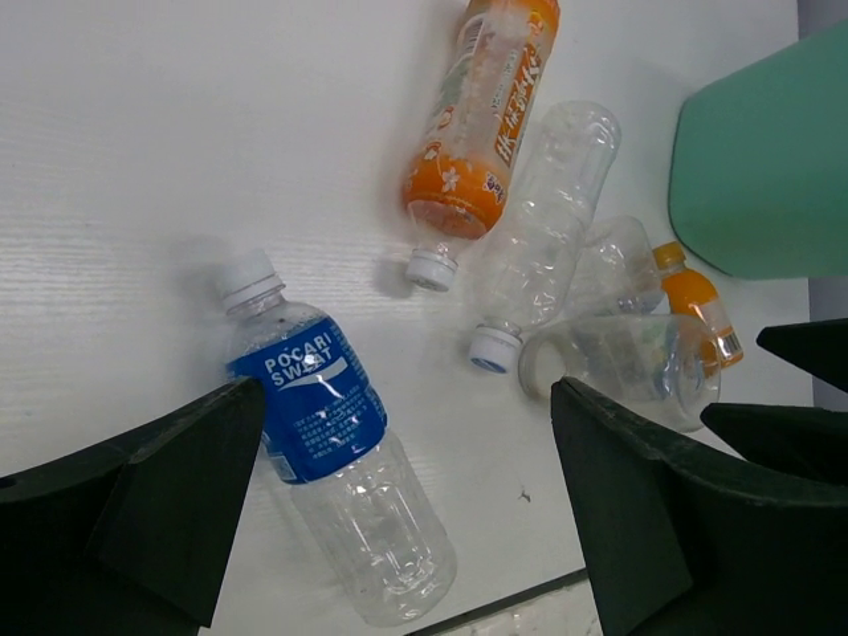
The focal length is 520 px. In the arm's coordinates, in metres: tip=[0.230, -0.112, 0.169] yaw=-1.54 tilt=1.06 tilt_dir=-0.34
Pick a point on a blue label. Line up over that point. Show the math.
Blue label: at (325, 414)
Spot straight below the gripper: (289, 373)
Error right in the picture ≈ 0.017 m
Error up in the picture ≈ -0.020 m
Picture right, in the arm's axes = (cos(yaw), sin(yaw)) = (cos(-1.54), sin(-1.54)) = (0.031, -1.000)
Picture up, in the arm's axes = (-sin(yaw), cos(yaw)) = (1.000, 0.031)
Move = error right × picture right + error up × picture up = 0.017 × (0.031, -1.000) + (-0.020) × (1.000, 0.031) = (-0.019, -0.018) m
New position = tip + move = (0.230, -0.112) + (-0.019, -0.018) = (0.211, -0.130) m
Distance to move = √((-0.019)² + (-0.018)²) = 0.026 m
Lined up before moving (within 0.02 m)? 0.026 ≥ 0.02, so no
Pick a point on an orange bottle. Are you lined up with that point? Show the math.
Orange bottle: at (693, 297)
Spot straight below the gripper: (289, 373)
Error right in the picture ≈ 0.360 m
Error up in the picture ≈ 0.057 m
Picture right, in the arm's axes = (cos(yaw), sin(yaw)) = (cos(-1.54), sin(-1.54)) = (0.031, -1.000)
Picture up, in the arm's axes = (-sin(yaw), cos(yaw)) = (1.000, 0.031)
Move = error right × picture right + error up × picture up = 0.360 × (0.031, -1.000) + 0.057 × (1.000, 0.031) = (0.068, -0.358) m
New position = tip + move = (0.230, -0.112) + (0.068, -0.358) = (0.298, -0.470) m
Distance to move = √(0.068² + (-0.358)²) = 0.364 m
Lined up (within 0.02 m)? 0.364 ≥ 0.02, so no
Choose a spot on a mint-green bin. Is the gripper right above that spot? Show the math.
Mint-green bin: at (758, 191)
Spot straight below the gripper: (289, 373)
Error right in the picture ≈ 0.403 m
Error up in the picture ≈ 0.148 m
Picture right, in the arm's axes = (cos(yaw), sin(yaw)) = (cos(-1.54), sin(-1.54)) = (0.031, -1.000)
Picture up, in the arm's axes = (-sin(yaw), cos(yaw)) = (1.000, 0.031)
Move = error right × picture right + error up × picture up = 0.403 × (0.031, -1.000) + 0.148 × (1.000, 0.031) = (0.160, -0.398) m
New position = tip + move = (0.230, -0.112) + (0.160, -0.398) = (0.390, -0.510) m
Distance to move = √(0.160² + (-0.398)²) = 0.429 m
Lined up (within 0.02 m)? 0.429 ≥ 0.02, so no
